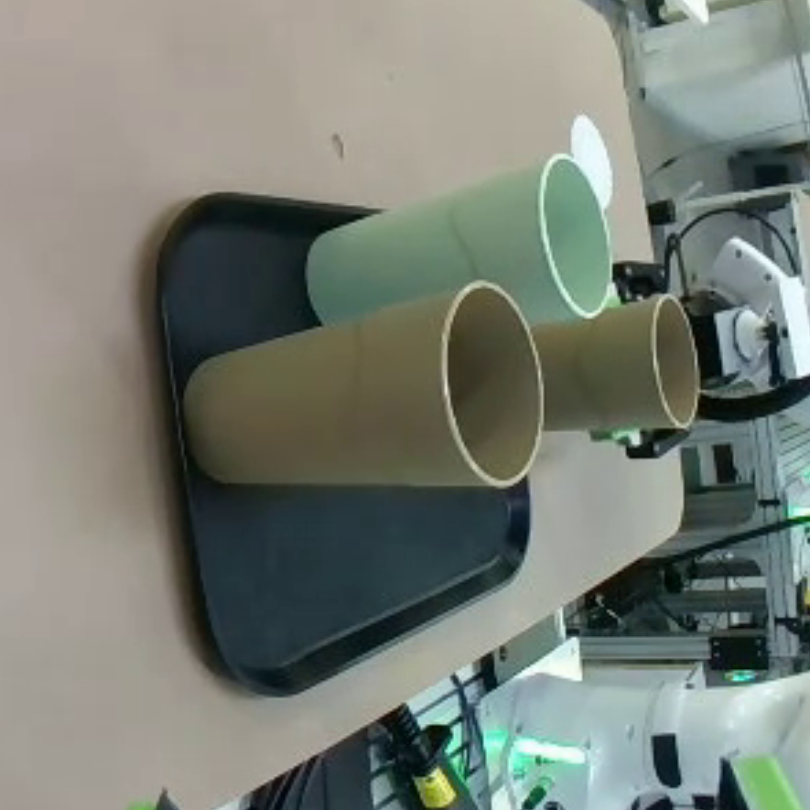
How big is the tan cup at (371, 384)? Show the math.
Real span: about 16.9 cm
Edge pixels: (188, 384), (539, 384)
Apparent span = 539 - 188 = 351 px
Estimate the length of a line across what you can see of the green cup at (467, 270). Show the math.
Real span: about 16.8 cm
Edge pixels: (322, 318), (604, 226)
Apparent span = sqrt((604 - 322)^2 + (318 - 226)^2) = 297 px
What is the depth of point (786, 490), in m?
2.334
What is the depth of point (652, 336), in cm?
57.5
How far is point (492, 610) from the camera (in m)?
0.714
